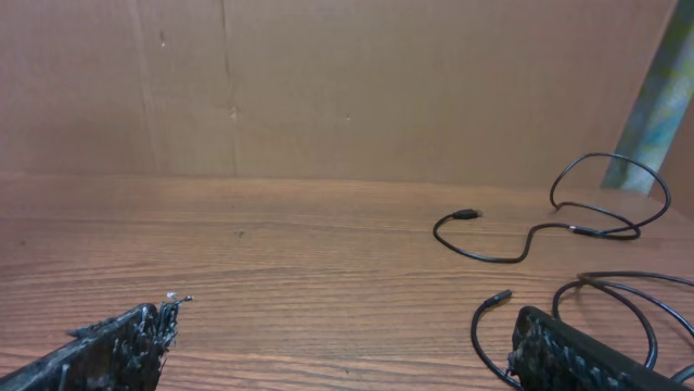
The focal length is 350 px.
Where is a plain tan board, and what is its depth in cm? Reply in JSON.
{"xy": [457, 91], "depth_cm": 56.8}
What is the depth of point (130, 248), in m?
0.430
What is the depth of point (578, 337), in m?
0.073
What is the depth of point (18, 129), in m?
0.602
